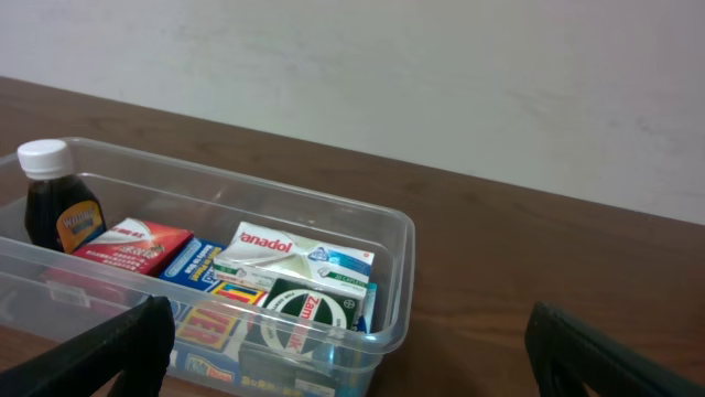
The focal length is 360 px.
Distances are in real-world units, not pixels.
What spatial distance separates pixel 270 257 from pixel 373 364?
0.419 feet

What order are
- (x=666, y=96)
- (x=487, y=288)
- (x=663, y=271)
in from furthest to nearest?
(x=666, y=96) > (x=663, y=271) > (x=487, y=288)

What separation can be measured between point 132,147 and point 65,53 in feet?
1.052

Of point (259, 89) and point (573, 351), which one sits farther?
point (259, 89)

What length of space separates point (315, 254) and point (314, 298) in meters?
0.048

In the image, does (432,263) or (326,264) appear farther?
(432,263)

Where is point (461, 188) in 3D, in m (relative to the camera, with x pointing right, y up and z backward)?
(0.176, 0.014, -0.564)

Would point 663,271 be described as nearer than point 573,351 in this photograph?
No

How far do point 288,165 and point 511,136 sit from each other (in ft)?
1.169

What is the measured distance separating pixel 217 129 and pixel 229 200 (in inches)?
13.85

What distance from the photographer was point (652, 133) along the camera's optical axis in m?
0.532

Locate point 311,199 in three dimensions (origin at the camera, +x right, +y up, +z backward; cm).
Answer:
(-3.2, -0.2, -30.1)

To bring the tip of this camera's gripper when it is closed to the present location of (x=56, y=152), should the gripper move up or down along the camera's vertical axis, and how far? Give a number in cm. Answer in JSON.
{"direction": "up", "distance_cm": 6.7}

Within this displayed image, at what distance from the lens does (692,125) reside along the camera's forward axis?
51.8cm

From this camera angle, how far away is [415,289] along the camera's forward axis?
1.162 ft

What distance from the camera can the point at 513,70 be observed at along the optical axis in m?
0.521

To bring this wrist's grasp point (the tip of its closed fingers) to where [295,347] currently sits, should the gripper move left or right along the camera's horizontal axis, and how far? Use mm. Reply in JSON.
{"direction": "left", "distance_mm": 30}

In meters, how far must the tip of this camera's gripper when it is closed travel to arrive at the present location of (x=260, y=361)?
0.147

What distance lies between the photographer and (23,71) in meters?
0.709

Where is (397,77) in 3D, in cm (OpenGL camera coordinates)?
(7.4, 18.5, -55.4)

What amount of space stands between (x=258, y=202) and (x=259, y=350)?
0.137 metres

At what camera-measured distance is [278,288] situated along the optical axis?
264 millimetres

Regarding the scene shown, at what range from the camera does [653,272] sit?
43.7 cm

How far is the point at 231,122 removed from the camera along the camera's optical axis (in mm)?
653

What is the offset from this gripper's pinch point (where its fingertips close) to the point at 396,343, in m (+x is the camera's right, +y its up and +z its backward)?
(0.025, -0.041, -0.090)

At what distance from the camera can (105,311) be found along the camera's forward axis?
0.230m

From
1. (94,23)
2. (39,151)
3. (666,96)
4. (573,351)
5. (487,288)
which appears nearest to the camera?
(573,351)
